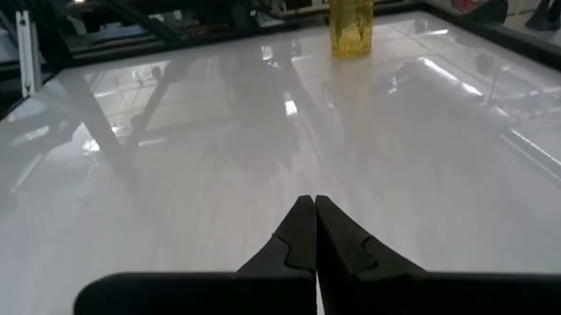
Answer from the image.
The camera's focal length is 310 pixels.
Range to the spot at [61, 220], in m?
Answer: 0.268 m
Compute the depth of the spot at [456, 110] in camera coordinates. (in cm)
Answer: 32.2 cm
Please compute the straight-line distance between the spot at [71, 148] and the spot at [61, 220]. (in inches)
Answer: 5.1 in
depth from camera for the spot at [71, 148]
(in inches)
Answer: 14.3 in
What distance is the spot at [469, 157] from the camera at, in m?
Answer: 0.261 m
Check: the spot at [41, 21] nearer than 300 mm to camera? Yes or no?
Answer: No
